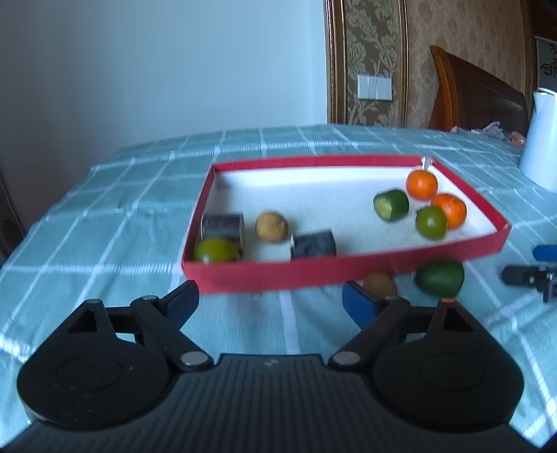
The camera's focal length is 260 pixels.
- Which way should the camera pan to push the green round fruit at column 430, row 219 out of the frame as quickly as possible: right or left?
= left
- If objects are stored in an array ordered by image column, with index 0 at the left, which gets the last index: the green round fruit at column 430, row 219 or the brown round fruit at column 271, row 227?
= the green round fruit
